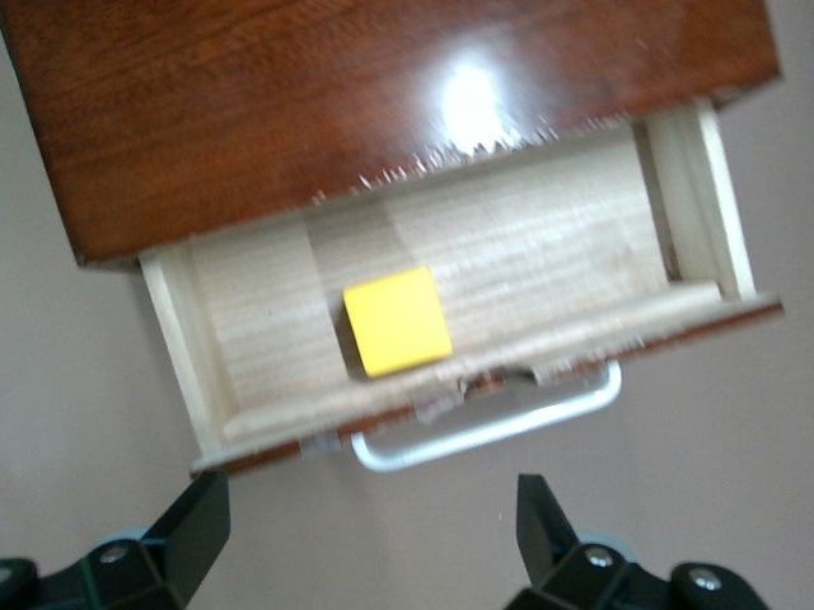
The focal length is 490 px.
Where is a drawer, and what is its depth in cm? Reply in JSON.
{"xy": [580, 250], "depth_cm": 32.1}
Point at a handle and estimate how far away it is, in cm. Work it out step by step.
Pixel: (569, 399)
Edge pixels: (358, 457), (621, 379)
Span in pixels = √((621 - 358)² + (457 - 379)²) = 274 px
True span ≈ 16.4 cm
Distance from the camera = focal length × true span / span in pixels = 490 × 16.4 / 274 = 29.3 cm
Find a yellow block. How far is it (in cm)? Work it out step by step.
Pixel: (394, 310)
Edge pixels: (385, 278), (410, 366)
Span in pixels = √((410 - 385)² + (366 - 278)²) = 91 px
True span ≈ 5.0 cm
Distance from the camera = focal length × true span / span in pixels = 490 × 5.0 / 91 = 26.9 cm
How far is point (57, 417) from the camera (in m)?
0.416
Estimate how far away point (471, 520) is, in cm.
45.2
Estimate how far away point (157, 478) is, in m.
0.430
